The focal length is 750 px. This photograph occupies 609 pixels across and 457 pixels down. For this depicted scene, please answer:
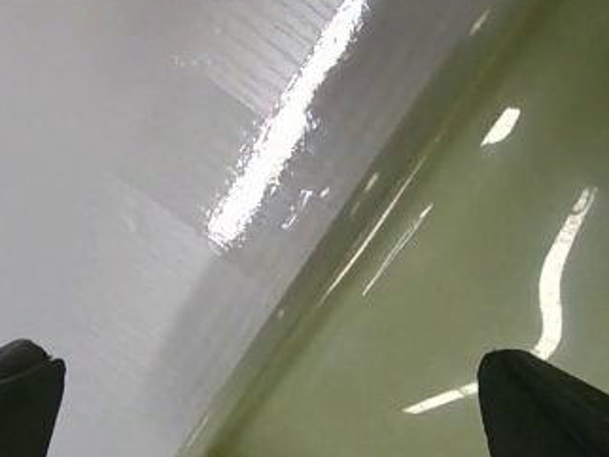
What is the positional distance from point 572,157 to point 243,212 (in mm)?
101

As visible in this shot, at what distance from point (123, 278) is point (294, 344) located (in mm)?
66

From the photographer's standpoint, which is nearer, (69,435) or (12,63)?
(12,63)

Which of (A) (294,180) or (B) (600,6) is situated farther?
(A) (294,180)

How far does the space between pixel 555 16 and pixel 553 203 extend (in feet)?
0.17

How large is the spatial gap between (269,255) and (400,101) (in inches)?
2.62

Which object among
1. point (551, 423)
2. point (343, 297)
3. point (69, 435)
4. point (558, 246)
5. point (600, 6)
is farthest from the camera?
point (69, 435)

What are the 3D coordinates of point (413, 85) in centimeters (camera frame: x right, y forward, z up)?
(3.0, 21.3, 4.0)

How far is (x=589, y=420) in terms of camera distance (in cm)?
10.3

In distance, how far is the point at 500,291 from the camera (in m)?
0.23

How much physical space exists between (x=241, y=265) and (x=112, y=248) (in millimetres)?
48

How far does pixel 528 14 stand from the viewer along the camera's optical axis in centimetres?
19.8

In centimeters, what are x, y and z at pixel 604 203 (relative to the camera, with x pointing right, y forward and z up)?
(8.4, 21.1, 0.7)

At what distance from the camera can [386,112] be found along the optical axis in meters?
0.22

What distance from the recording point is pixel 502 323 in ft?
0.76

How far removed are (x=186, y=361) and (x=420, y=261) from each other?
0.317ft

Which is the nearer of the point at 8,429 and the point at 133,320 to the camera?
the point at 8,429

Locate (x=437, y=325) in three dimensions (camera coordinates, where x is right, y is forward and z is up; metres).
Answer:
(0.043, 0.238, -0.031)

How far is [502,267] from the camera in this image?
8.88 inches

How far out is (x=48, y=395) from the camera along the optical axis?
13.9 centimetres

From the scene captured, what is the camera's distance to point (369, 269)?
23.7cm

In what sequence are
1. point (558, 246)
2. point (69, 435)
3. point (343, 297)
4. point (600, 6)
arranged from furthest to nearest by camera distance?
1. point (69, 435)
2. point (343, 297)
3. point (558, 246)
4. point (600, 6)

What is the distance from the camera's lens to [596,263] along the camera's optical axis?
0.22 metres
